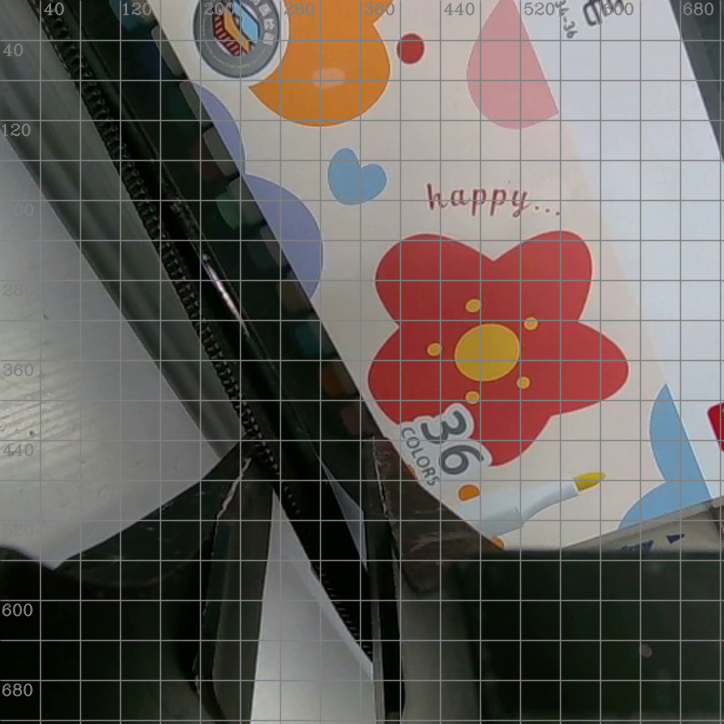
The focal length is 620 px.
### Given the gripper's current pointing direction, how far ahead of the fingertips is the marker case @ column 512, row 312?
3.3 cm

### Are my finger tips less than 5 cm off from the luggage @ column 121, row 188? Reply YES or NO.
NO

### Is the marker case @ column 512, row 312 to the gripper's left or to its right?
right

